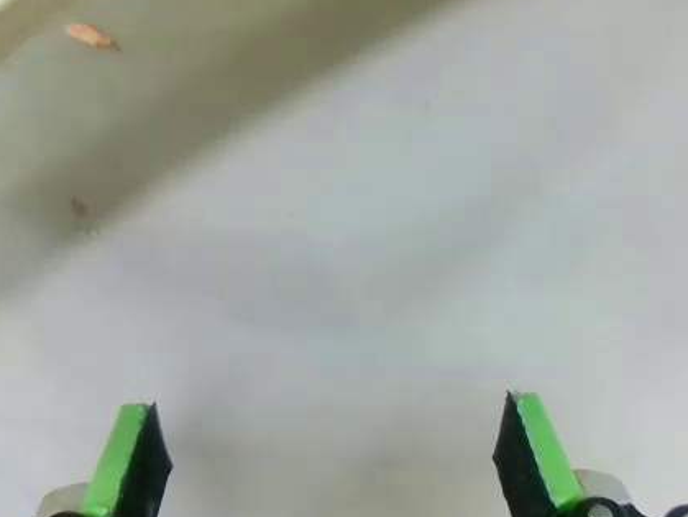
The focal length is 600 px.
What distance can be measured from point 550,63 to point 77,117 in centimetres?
21.5

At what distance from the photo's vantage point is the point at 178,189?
0.247 metres

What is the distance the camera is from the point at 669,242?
0.755ft

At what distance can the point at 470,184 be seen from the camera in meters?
0.238

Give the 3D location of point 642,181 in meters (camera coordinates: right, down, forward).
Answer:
(0.128, -0.033, 0.233)

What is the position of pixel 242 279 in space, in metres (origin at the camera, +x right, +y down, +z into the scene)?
(-0.042, 0.009, 0.243)

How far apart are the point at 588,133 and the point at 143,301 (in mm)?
203

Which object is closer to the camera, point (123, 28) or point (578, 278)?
point (578, 278)

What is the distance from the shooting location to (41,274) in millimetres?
250

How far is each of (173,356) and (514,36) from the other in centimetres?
20.1

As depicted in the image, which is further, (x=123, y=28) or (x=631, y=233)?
(x=123, y=28)

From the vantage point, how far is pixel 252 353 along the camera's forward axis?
240mm

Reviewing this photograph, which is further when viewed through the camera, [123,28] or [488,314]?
[123,28]

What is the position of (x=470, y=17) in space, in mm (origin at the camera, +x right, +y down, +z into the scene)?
(56, -106, 243)

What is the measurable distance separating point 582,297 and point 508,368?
0.042m

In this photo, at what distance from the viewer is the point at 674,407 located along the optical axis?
0.225 meters

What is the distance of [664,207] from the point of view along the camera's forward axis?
9.11 inches

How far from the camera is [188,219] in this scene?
24.6 cm

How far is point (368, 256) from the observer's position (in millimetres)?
239

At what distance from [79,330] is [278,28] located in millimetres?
161

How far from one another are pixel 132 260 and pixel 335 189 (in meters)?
0.093
